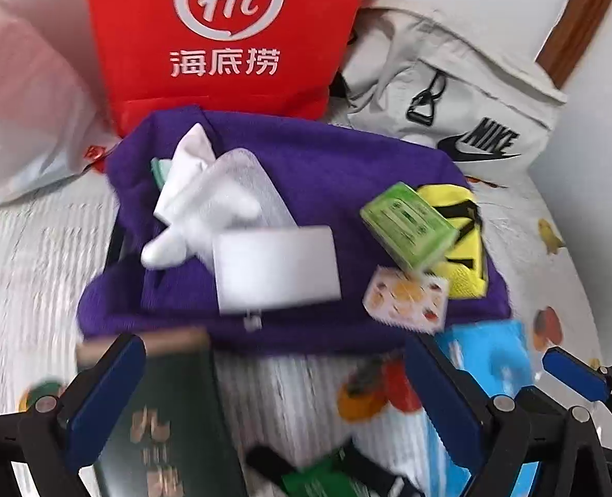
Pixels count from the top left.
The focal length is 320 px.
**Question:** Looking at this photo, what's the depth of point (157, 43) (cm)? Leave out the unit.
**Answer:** 20.3

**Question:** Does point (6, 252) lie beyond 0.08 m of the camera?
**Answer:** Yes.

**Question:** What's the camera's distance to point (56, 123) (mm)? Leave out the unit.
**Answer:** 196

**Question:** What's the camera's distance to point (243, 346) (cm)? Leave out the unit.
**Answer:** 19.6

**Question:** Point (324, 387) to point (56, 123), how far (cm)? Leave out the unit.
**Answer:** 31.2

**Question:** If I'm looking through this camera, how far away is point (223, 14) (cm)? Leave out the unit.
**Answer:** 19.8

